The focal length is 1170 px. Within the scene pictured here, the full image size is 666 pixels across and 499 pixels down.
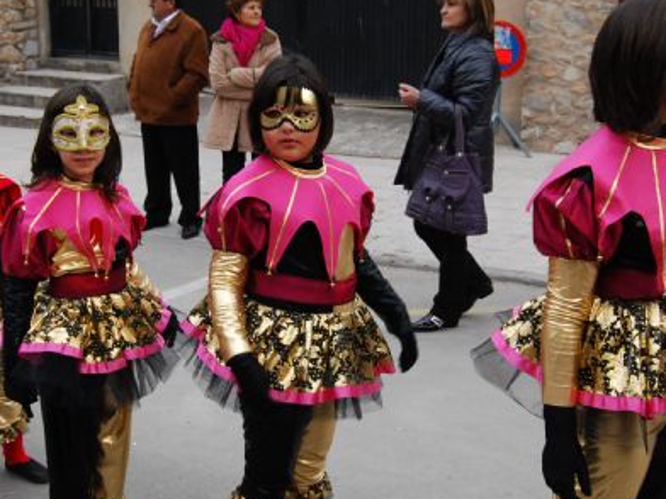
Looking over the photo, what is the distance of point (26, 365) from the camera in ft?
12.4

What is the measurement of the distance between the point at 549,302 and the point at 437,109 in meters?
3.39

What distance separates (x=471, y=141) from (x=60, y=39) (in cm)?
1143

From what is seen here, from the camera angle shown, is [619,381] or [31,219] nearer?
[619,381]

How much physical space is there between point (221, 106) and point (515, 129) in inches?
174

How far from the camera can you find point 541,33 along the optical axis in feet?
39.1

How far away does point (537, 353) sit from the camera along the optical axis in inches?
123

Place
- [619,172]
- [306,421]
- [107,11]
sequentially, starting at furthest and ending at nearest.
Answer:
1. [107,11]
2. [306,421]
3. [619,172]

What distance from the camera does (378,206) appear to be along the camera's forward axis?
32.9ft

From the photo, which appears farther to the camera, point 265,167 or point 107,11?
point 107,11

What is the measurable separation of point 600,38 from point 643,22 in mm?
112

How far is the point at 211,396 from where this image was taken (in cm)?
357

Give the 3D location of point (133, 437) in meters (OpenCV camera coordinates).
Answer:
(-0.92, 0.86, 5.37)

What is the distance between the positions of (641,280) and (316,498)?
1.35m

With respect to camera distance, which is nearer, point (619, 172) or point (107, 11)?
point (619, 172)

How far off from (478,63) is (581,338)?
11.4 ft

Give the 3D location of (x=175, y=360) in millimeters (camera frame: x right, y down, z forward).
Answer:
(-552, 391, 4108)

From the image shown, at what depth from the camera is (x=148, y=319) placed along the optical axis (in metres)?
4.01

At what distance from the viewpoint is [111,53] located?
16.3m

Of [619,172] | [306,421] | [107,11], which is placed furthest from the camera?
[107,11]

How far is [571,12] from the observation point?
38.5ft

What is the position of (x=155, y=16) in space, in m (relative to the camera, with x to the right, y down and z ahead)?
(-1.42, -1.87, 9.32)

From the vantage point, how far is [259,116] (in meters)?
3.59
